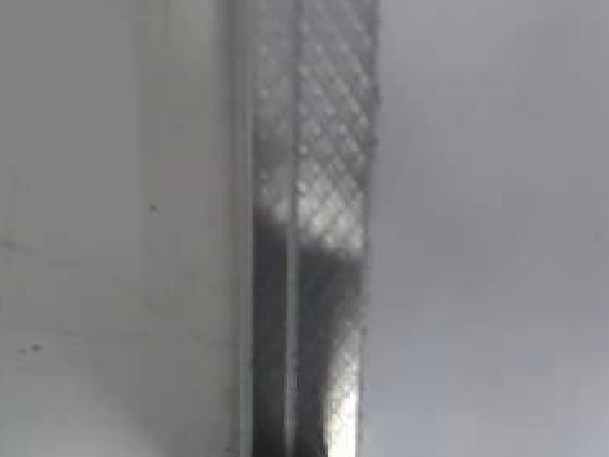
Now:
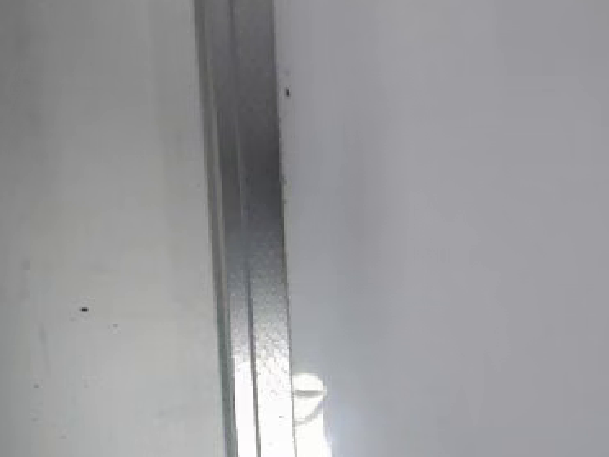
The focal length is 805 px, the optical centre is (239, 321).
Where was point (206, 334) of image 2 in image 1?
[203, 361]
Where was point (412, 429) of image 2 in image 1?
out of view
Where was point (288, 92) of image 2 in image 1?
out of view
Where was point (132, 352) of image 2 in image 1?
[64, 390]
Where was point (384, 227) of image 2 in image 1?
[556, 176]
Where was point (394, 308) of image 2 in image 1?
[550, 324]
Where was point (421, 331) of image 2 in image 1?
[589, 365]
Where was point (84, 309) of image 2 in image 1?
out of view
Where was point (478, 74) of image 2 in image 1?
out of view
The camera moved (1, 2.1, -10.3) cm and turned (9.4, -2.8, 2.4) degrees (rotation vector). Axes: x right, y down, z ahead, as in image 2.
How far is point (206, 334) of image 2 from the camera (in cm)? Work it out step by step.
Match in image 1: (203, 361)
Lens distortion: small
Without the rotation = (203, 361) rotated by (-9.4, 2.8, -2.4) degrees = (247, 496)
Disparity in y = 496 − 334 = 162 px
Pixels from centre = 496 − 321 = 175 px
Depth = (focal length × move down − pixels from centre × move ahead) / disparity = (805 × 2.1 − 175 × (-10.3)) / 162 = (1690.5 − (-1802.5)) / 162 = 3493 / 162 = 21.6 cm
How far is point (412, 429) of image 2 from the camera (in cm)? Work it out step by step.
Match in image 1: out of view, so can't triangulate
Depth by eye ≈ 22.6 cm
